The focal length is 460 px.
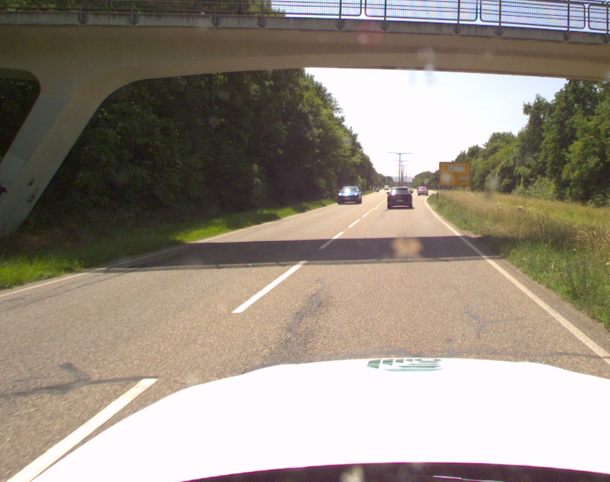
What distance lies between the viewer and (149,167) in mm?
22140

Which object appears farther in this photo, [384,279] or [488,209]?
[488,209]

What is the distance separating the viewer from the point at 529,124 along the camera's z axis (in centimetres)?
6338

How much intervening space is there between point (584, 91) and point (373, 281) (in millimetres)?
46505

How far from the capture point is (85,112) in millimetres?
15096

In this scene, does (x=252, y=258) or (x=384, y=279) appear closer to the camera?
(x=384, y=279)

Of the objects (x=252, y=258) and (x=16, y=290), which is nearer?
(x=16, y=290)

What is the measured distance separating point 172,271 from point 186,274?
0.53m

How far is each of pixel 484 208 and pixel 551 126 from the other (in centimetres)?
3035

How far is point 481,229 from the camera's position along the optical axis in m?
15.4

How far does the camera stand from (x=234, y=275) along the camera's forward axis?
27.7 feet

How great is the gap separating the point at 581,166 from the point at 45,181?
37.0 m

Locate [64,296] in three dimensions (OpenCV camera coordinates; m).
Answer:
(-3.36, 0.73, 7.65)

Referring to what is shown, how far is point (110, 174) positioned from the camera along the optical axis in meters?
20.4

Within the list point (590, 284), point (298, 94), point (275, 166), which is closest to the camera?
point (590, 284)

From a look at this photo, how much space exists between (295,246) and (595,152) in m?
34.0

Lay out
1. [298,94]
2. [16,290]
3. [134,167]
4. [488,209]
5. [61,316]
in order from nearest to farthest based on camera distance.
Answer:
[61,316] < [16,290] < [134,167] < [488,209] < [298,94]

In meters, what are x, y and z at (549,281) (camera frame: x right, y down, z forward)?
(3.66, 0.62, 6.36)

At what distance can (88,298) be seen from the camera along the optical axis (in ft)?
23.8

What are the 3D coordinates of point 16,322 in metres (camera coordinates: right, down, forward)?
(-3.24, 0.87, 6.28)

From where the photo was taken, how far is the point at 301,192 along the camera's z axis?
167ft

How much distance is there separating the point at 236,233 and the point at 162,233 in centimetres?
256

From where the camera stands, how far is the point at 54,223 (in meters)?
17.0
